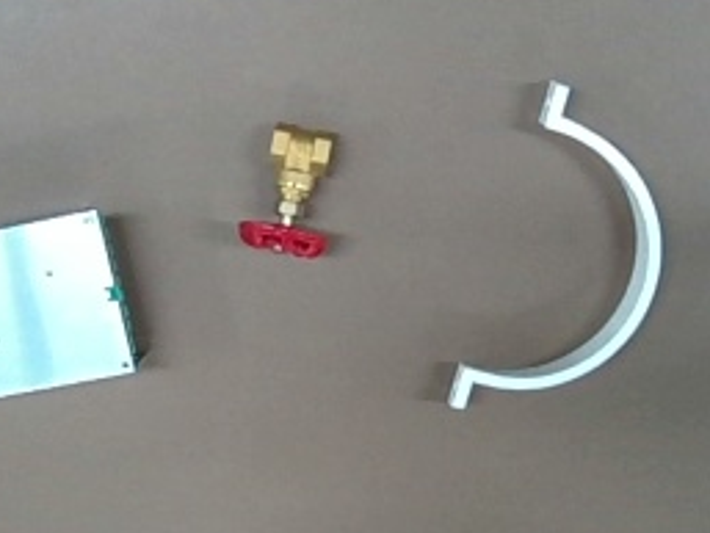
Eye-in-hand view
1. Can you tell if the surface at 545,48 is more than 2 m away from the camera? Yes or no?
No.
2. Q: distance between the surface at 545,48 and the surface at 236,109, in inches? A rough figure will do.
7 in.
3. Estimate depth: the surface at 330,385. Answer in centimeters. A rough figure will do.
66 cm.
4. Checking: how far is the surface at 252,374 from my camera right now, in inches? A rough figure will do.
26 in.
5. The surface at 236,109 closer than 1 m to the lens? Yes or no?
Yes.
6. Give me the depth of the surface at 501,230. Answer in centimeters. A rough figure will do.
65 cm.
